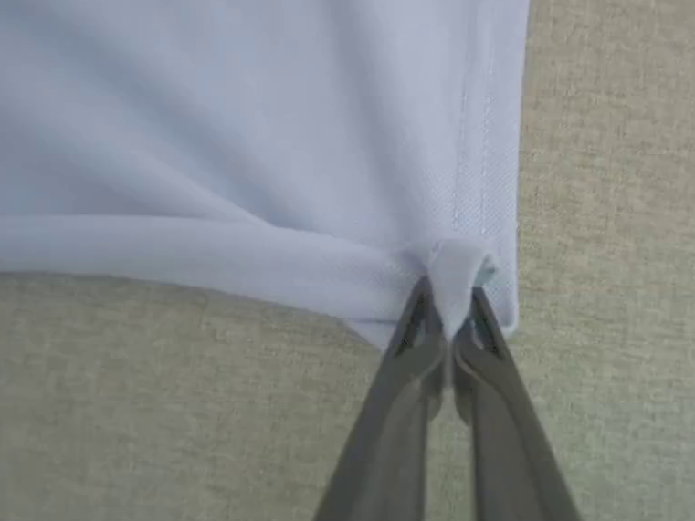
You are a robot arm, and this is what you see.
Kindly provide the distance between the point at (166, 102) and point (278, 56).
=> 33 millimetres.
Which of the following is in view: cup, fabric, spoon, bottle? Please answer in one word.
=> Fabric
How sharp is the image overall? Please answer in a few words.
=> Somewhat soft and blurry
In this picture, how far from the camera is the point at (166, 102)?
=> 131 millimetres.
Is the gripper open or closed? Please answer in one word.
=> Closed
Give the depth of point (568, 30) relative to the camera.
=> 124 millimetres.
